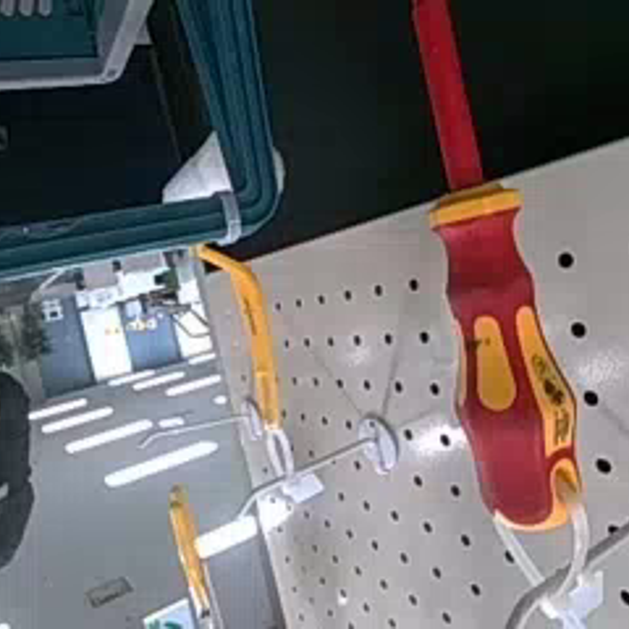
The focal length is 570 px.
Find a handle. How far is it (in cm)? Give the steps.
Position in the image: (514, 399)
Edges: (458, 195), (548, 527)
Size in pixels = sqrt((548 - 458)**2 + (527 - 195)**2) = 344 px
Real size ~ 9.7 cm
Distance = focal length * real size / size in pixels = 570 * 9.7 / 344 = 16.1 cm
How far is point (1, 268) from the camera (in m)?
0.164
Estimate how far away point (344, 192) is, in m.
0.382
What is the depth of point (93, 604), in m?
3.112
